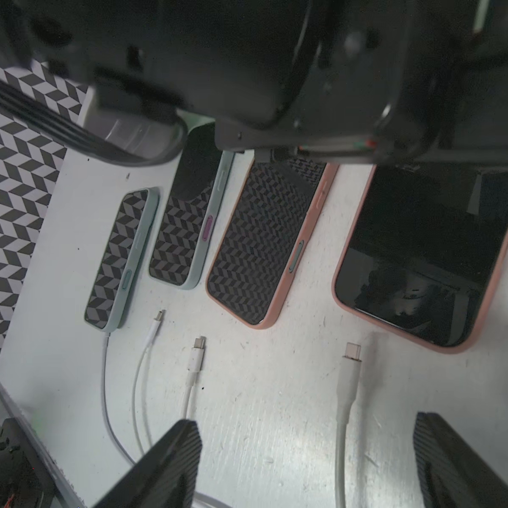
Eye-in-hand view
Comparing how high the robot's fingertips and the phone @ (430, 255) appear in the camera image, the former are lower.
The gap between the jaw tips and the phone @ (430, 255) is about 3.7 inches.
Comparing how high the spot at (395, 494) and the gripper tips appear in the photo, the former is lower.
